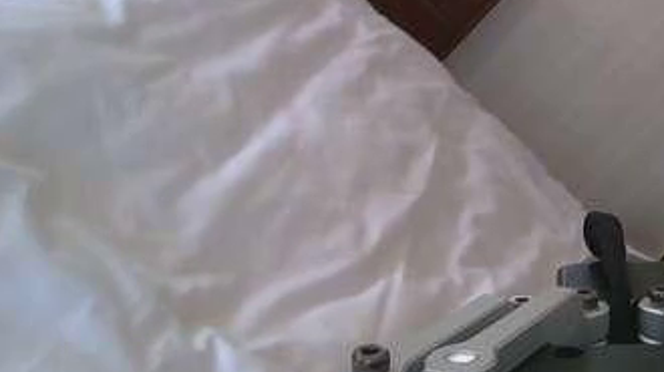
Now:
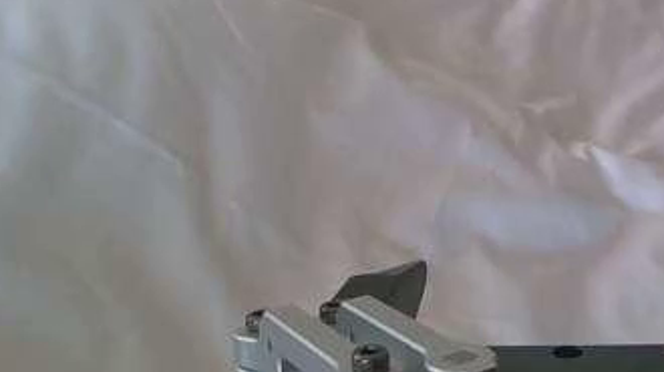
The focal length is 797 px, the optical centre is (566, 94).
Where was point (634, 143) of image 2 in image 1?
[264, 337]
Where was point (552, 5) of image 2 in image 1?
[255, 176]
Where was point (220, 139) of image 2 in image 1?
out of view
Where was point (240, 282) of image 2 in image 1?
out of view
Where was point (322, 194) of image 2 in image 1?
out of view
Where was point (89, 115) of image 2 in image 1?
out of view
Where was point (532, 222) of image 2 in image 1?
out of view
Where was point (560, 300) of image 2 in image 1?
out of view
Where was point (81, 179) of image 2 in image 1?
out of view
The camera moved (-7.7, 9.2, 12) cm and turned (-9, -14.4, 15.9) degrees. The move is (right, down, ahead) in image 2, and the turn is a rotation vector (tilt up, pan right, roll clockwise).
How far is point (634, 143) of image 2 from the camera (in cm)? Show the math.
Same point in image 1: (264, 337)
Lens distortion: small
Corrected for the turn = (264, 337) rotated by (9, 14.4, -15.9) degrees = (536, 238)
Disparity in x = 536 - 634 = -98 px
Pixels from centre = 536 - 566 = -30 px
Depth = (focal length * move right - pixels from centre * move ahead) / disparity = (797 * (-7.7) - (-30) * 12) / (-98) = (-6136.9 - (-360)) / (-98) = -5776.9 / (-98) = 58.9 cm
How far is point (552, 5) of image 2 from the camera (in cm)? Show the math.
Same point in image 1: (255, 176)
Lens distortion: small
Corrected for the turn = (255, 176) rotated by (9, 14.4, -15.9) degrees = (484, 100)
Disparity in y = 100 - 5 = 95 px
Pixels from centre = 100 - 94 = 6 px
Depth = (focal length * move down - pixels from centre * move ahead) / disparity = (797 * 9.2 - 6 * 12) / 95 = (7332.4 - 72) / 95 = 7260.4 / 95 = 76.4 cm
